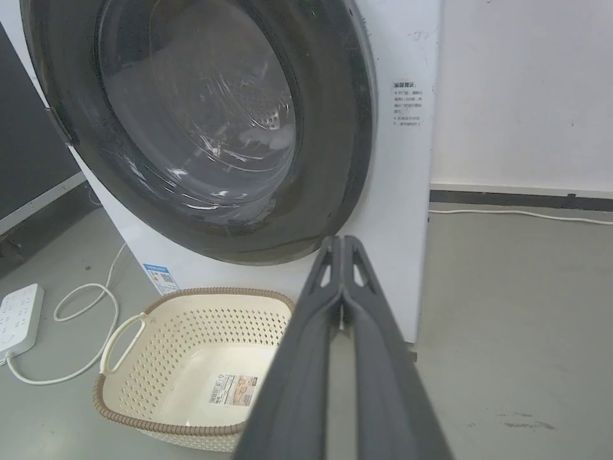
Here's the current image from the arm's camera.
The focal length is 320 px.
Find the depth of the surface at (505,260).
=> 74.0 cm
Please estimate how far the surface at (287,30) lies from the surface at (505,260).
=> 72.9 cm
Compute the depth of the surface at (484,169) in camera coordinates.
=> 85.9 cm
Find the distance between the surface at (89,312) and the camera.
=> 85.2 cm
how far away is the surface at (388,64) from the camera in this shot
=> 31.0 cm
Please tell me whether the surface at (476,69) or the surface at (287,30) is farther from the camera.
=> the surface at (476,69)
